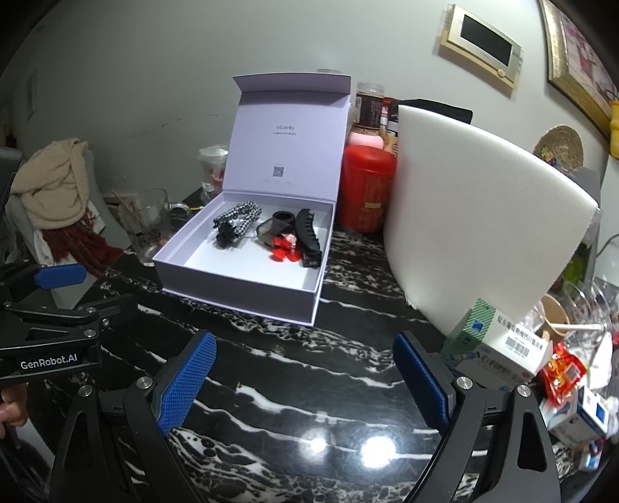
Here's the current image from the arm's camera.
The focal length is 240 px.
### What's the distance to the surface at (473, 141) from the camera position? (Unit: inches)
Approximately 6.6 inches

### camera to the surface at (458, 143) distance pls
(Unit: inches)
Approximately 7.4 inches

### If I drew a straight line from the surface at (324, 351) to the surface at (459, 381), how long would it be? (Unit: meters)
Approximately 0.203 meters

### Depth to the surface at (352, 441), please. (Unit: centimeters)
Approximately 17.8 centimeters

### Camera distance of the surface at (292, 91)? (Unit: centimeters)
Approximately 38.3 centimeters

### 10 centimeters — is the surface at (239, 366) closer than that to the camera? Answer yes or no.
No

